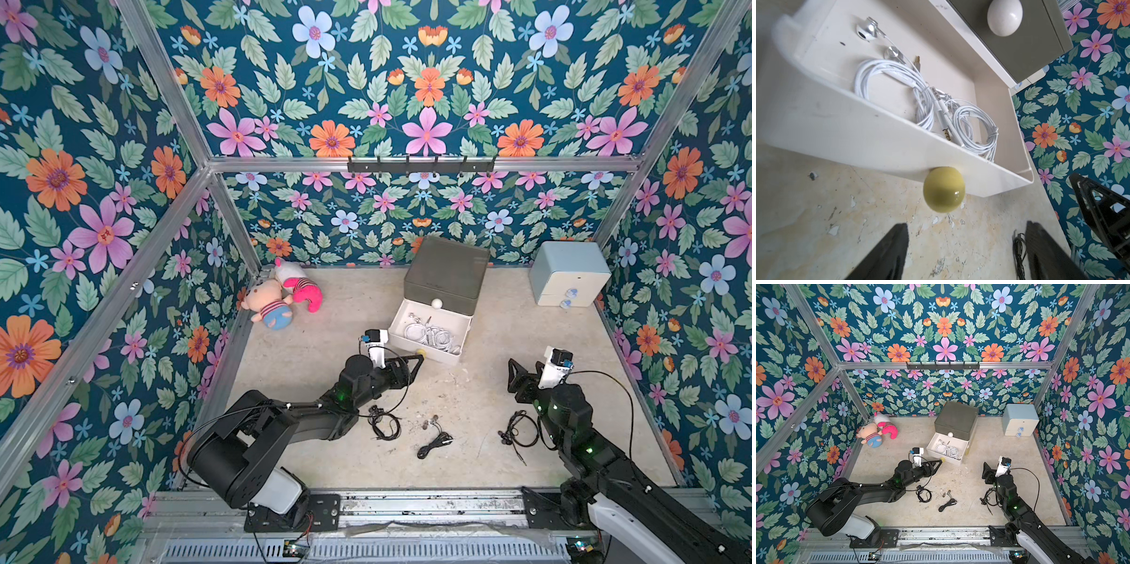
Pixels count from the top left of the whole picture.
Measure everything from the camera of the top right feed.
Operator: Does the yellow knob at (944, 188) surpass 1.6 in in width? Write 1 for yes and 0 for no.
Robot: 0
Operator: depth of the white earphones at (915, 97)
Give it in inches.
Robot: Approx. 6.2 in.
